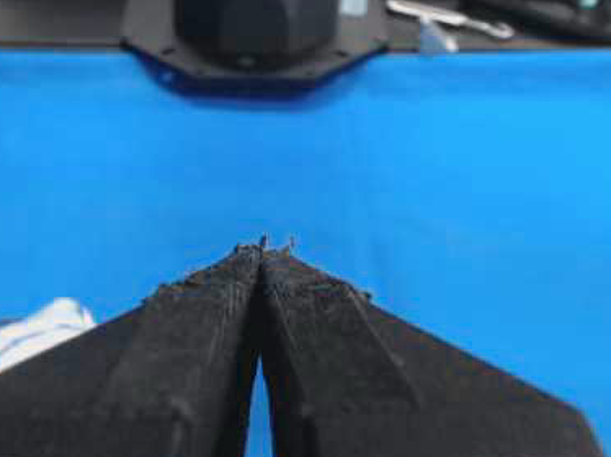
the spot at pixel column 115, row 70 further from lens than the spot at pixel column 17, row 209
=> Yes
Determine the distance from the spot at pixel column 17, row 209 to the spot at pixel column 115, row 70. Give it in centimetres. Number only.
=> 17.9
What distance separates the spot at pixel column 477, row 61 from the camera, in centimetres? Number only.
=> 78.4
Depth-wise, how much farther is the spot at pixel column 218, row 2 than the spot at pixel column 391, row 203, in centimetres? Number only.
=> 9.7
